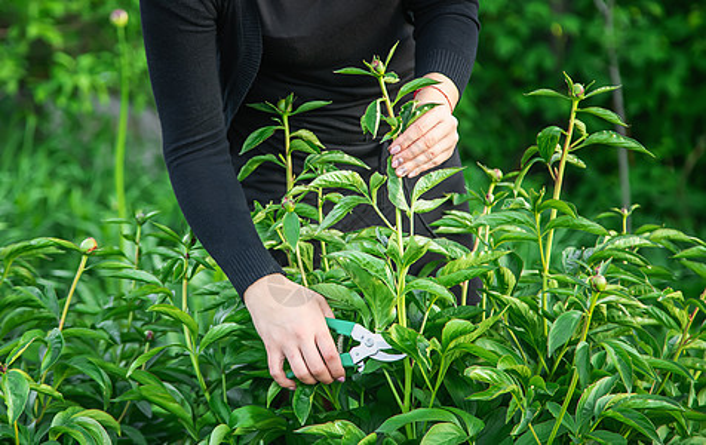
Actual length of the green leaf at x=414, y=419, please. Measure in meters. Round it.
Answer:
0.1m
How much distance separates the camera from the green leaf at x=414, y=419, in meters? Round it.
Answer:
1.6m
